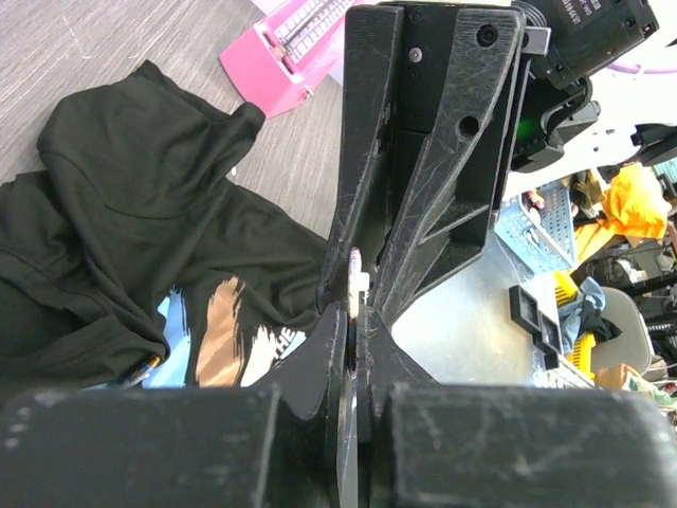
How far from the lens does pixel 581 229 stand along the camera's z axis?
1.764m

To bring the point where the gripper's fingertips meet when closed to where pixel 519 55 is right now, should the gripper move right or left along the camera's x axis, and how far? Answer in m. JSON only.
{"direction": "right", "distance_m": 0.067}

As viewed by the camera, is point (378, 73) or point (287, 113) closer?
point (378, 73)

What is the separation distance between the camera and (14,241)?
1.086ft

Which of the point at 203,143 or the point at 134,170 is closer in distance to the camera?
the point at 134,170

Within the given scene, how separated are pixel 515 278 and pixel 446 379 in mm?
355

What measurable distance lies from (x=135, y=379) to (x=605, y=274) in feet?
11.091

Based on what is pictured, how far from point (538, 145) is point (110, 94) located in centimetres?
35.7

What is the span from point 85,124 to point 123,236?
98 mm

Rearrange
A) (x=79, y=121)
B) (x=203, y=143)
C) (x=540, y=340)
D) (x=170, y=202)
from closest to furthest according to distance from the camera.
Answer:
(x=79, y=121), (x=170, y=202), (x=203, y=143), (x=540, y=340)

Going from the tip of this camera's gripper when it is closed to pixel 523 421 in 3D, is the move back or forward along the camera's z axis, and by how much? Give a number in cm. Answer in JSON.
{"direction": "back", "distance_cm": 11.7}

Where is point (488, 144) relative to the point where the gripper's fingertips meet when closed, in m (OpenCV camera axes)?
(0.059, -0.064, 0.036)

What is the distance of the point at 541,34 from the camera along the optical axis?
170 mm

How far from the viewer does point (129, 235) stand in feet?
1.280

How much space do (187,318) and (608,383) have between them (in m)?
1.213

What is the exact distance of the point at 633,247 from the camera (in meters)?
3.424

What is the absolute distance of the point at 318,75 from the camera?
1.866ft

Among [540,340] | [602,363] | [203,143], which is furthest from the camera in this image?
[602,363]

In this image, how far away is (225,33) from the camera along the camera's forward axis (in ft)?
1.927

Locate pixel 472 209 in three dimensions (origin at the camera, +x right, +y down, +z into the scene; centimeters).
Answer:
(5.8, -1.9, 19.5)

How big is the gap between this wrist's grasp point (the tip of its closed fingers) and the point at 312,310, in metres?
0.329

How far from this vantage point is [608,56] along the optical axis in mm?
223

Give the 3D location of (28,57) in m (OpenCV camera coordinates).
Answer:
(-0.266, -0.169, 0.400)

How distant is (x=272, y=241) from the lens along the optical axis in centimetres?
46.5

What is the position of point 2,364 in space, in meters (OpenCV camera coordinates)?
(-0.218, 0.072, 0.303)

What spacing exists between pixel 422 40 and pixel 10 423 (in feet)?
0.608

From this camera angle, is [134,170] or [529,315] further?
[529,315]
